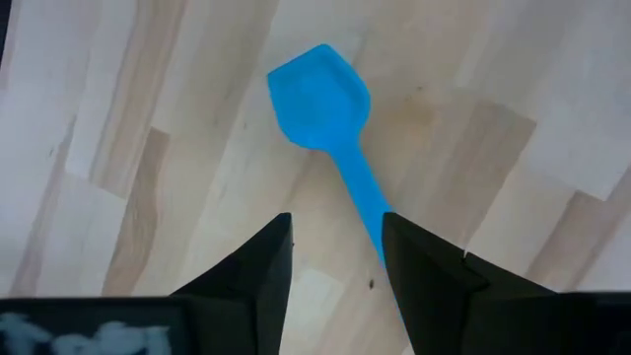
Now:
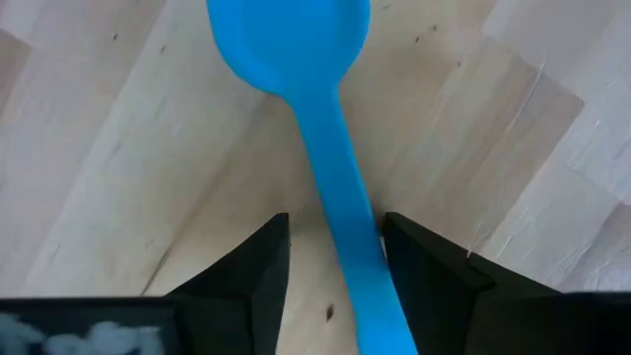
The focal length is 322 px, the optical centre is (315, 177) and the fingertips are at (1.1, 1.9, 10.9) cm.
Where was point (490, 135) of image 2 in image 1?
[469, 154]
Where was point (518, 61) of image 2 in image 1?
[483, 101]
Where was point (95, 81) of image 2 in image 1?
[206, 150]
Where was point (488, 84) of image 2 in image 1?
[463, 120]
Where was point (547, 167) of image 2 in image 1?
[515, 170]
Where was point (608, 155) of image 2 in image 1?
[564, 156]
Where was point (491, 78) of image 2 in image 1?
[465, 115]
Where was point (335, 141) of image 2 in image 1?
[361, 175]
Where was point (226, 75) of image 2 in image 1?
[284, 141]
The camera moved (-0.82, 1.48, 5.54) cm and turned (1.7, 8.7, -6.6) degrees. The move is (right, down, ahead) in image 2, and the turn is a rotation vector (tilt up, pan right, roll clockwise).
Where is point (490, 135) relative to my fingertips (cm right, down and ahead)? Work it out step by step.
In image 1: (469, 154)
Lens distortion: small
Corrected for the turn = (469, 154) rotated by (-1.7, -8.7, 6.6) degrees = (414, 179)
Disparity in x = 414 − 490 = -76 px
Pixels from centre = 414 − 315 = 99 px
Depth = (focal length × move right − pixels from centre × move ahead) ÷ disparity = (322 × (-0.82) − 99 × 5.54) ÷ (-76) = (-264.04 − 548.46) ÷ (-76) = -812.5 ÷ (-76) = 10.7 cm
Right of the camera = (x − centre x) × depth ÷ focal length = (490 − 315) × 10.7 ÷ 322 = 5.8 cm
Down from the camera = (y − centre y) × depth ÷ focal length = (135 − 177) × 10.7 ÷ 322 = -1.4 cm
From the fingertips = (right, down, depth) − fingertips = (5.8, -1.4, 10.7) − (1.1, 1.9, 10.9) = (4.7, -3.3, -0.2) cm
Between the fingers? no
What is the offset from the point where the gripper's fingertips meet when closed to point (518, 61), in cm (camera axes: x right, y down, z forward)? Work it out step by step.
In image 1: (483, 101)
Lens distortion: small
Corrected for the turn = (483, 101) rotated by (-1.7, -8.7, 6.6) degrees = (431, 131)
Disparity in x = 431 − 518 = -87 px
Pixels from centre = 431 − 315 = 116 px
Depth = (focal length × move right − pixels from centre × move ahead) ÷ disparity = (322 × (-0.82) − 116 × 5.54) ÷ (-87) = (-264.04 − 642.64) ÷ (-87) = -906.68 ÷ (-87) = 10.4 cm
Right of the camera ≈ 6.7 cm
Down from the camera ≈ -3.8 cm
From the fingertips = (right, down, depth) − fingertips = (6.7, -3.8, 10.4) − (1.1, 1.9, 10.9) = (5.6, -5.7, -0.5) cm
Between the fingers? no
